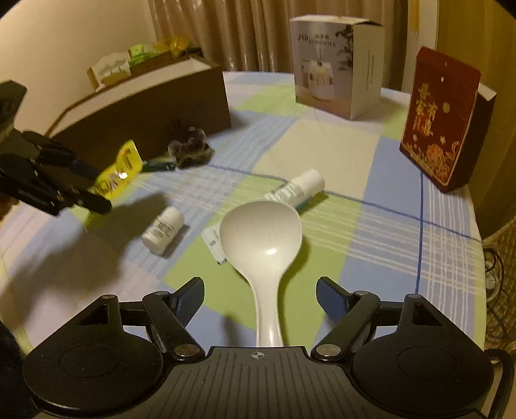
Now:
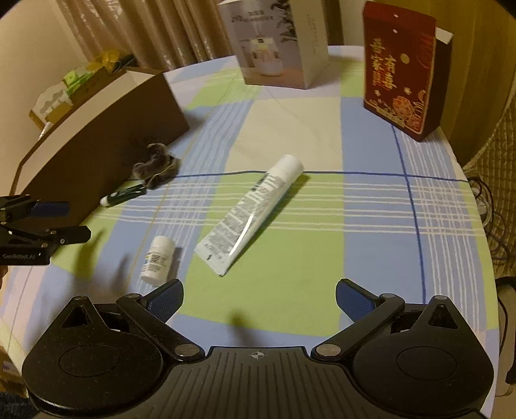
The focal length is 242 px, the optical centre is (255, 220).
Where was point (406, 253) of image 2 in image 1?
[402, 291]
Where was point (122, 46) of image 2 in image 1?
[192, 37]
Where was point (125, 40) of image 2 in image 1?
[196, 32]
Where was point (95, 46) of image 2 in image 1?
[166, 29]
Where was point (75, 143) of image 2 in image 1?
[124, 105]
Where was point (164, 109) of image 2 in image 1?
[214, 101]
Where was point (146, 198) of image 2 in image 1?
[172, 175]
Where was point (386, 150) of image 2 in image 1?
[409, 193]
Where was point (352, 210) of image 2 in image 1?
[361, 237]
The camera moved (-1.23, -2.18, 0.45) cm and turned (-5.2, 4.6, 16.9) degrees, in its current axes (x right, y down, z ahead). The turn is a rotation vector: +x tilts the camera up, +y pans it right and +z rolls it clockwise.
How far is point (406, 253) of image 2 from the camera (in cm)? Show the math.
Same point in image 1: (402, 291)
Lens distortion: too large to triangulate
Depth ≈ 18.9 cm
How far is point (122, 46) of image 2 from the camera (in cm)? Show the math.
Same point in image 1: (192, 37)
Lens distortion: too large to triangulate
Depth ≈ 121.3 cm
